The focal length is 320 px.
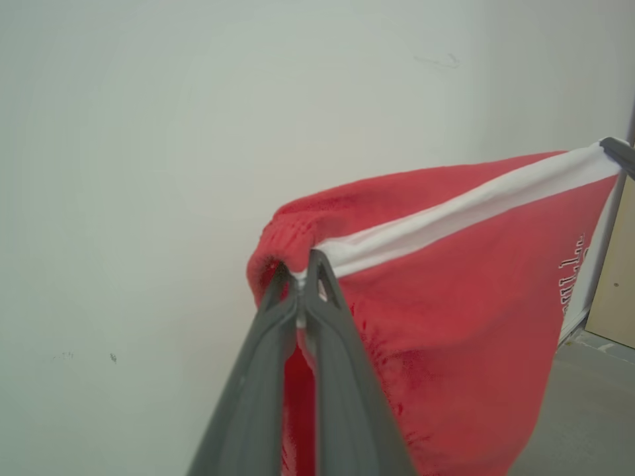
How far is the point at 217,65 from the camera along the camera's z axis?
290 millimetres

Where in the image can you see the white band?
(468, 201)

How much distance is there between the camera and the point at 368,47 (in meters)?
0.376

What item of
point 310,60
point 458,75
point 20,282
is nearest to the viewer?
point 20,282

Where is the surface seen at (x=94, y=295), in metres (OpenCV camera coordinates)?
(-0.188, 0.048, 0.256)

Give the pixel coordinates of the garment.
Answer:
(455,283)

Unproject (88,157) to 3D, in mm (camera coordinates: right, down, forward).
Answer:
(-179, -64, 241)

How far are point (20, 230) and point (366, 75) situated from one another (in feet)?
1.218

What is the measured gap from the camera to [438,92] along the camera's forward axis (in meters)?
0.457

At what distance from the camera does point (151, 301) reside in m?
0.285

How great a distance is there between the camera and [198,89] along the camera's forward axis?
11.16 inches

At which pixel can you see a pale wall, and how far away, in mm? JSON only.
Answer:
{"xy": [71, 164], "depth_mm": 233}

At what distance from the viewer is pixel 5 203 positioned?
212 millimetres

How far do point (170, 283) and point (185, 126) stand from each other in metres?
0.144

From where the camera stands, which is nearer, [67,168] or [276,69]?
[67,168]

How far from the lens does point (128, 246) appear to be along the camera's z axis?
0.876 ft

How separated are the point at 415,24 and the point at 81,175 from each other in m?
0.404

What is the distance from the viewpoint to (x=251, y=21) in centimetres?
30.0

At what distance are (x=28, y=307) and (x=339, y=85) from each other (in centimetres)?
36.4

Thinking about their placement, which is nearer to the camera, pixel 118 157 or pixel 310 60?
pixel 118 157
